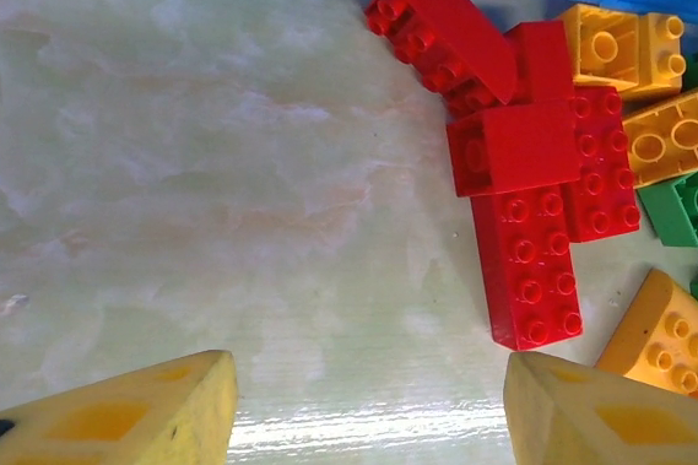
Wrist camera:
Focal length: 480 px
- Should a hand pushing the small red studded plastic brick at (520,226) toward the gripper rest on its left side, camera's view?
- No.
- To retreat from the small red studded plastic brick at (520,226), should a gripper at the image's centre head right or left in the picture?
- Left.
